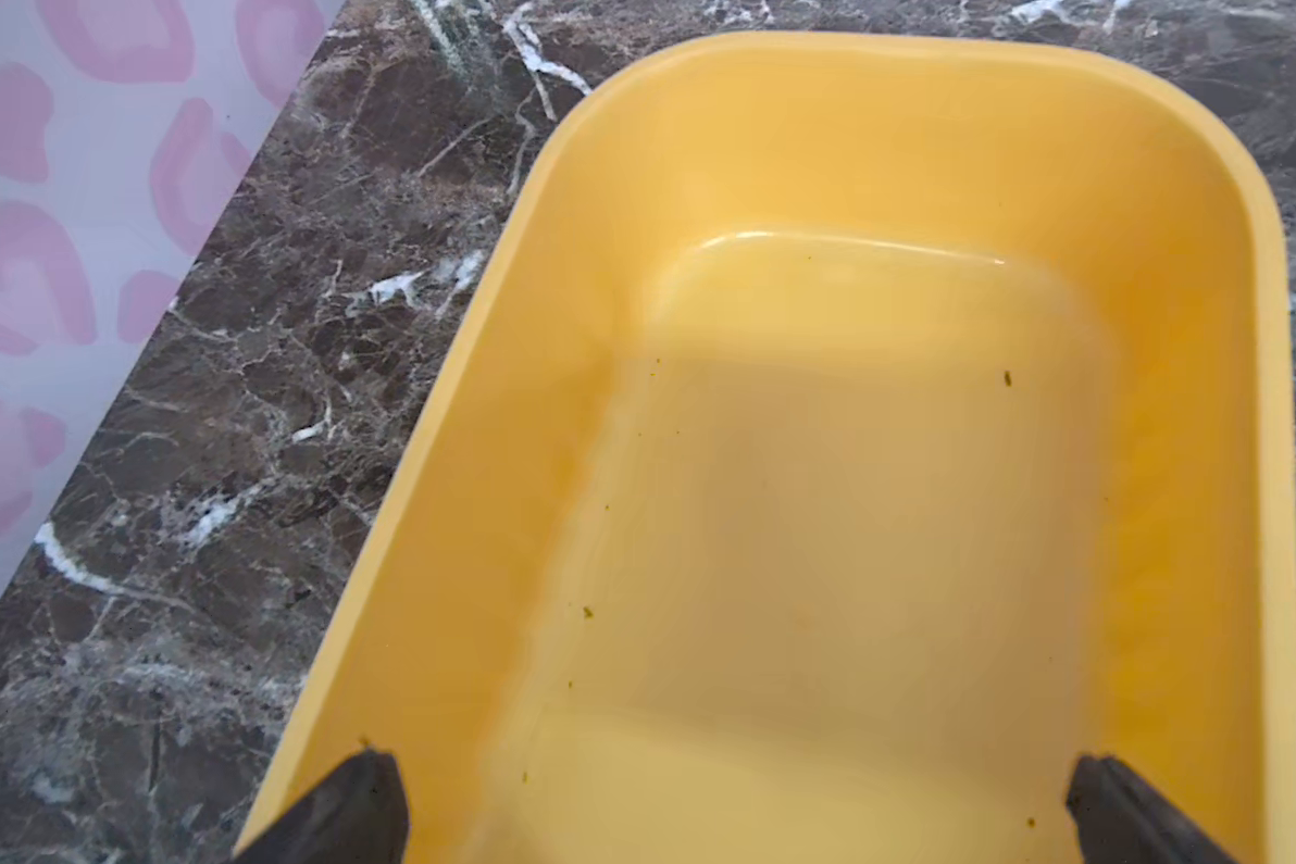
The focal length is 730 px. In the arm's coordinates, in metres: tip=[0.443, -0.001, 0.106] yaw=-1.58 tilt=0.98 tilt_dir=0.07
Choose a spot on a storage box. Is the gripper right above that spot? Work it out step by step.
Storage box: at (1265, 409)
Spot straight below the gripper: (781, 804)
Offset right in the image: about 0.092 m
Offset up in the image: about 0.056 m
Image right, in the arm's axes = (cos(yaw), sin(yaw)) = (cos(-1.58), sin(-1.58)) = (-0.009, -1.000)
Image up, in the arm's axes = (-sin(yaw), cos(yaw)) = (1.000, -0.009)
Move = offset right * image right + offset up * image up = 0.092 * (-0.009, -1.000) + 0.056 * (1.000, -0.009) = (0.055, -0.093) m
Target = tip + move = (0.443, -0.001) + (0.055, -0.093) = (0.498, -0.094) m
Length of the move = sqrt(0.055^2 + (-0.093)^2) = 0.108 m
Lined up (within 0.02 m)? 0.108 >= 0.02, so no
